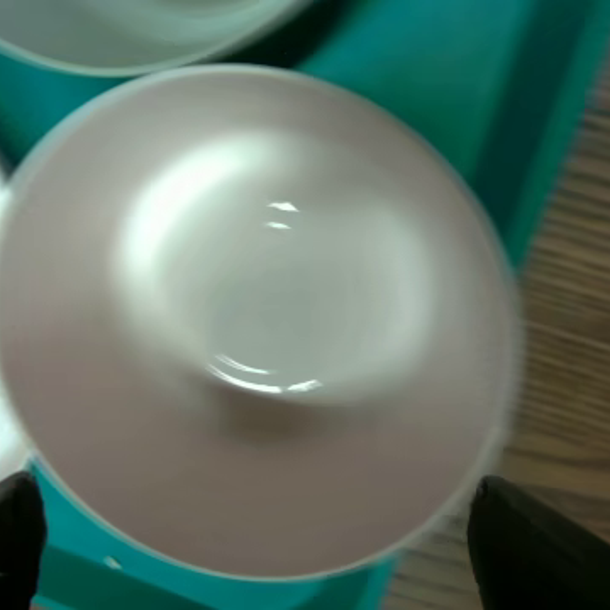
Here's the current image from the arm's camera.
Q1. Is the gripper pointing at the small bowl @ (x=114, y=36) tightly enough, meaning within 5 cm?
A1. no

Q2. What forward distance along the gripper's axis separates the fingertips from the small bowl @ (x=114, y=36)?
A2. Looks like 7.5 cm.

